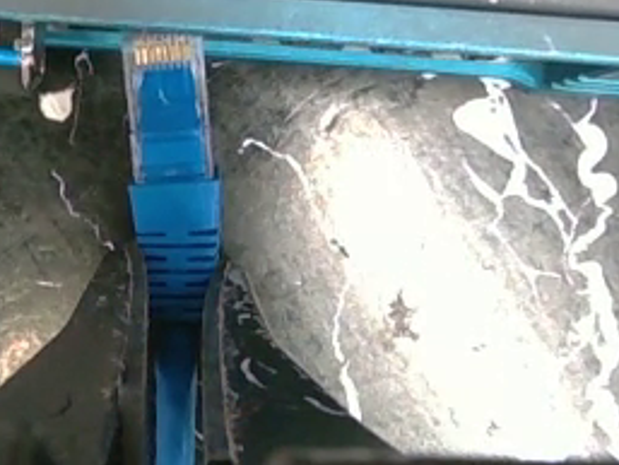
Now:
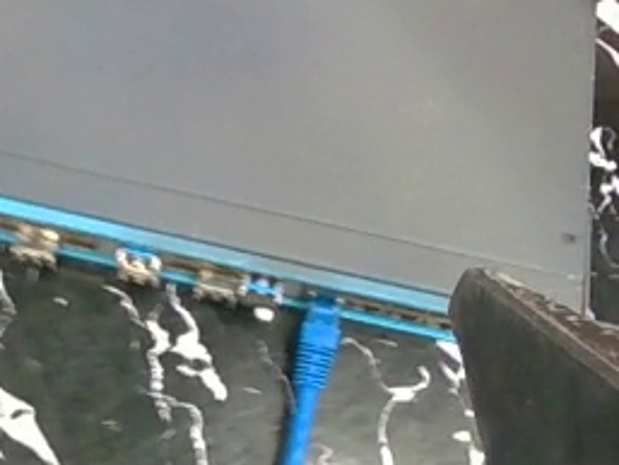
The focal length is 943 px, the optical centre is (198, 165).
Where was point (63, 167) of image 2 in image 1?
out of view
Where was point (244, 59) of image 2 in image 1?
out of view
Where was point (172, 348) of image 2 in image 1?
out of view
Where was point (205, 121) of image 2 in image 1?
out of view
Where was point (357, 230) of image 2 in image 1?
out of view
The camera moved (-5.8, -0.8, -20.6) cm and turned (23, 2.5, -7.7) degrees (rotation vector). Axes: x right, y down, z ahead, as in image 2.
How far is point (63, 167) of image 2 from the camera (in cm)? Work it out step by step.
Same point in image 1: out of view, so can't triangulate
Estimated depth ≈ 32.7 cm
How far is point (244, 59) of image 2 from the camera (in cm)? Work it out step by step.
Same point in image 1: out of view, so can't triangulate
Estimated depth ≈ 34.9 cm
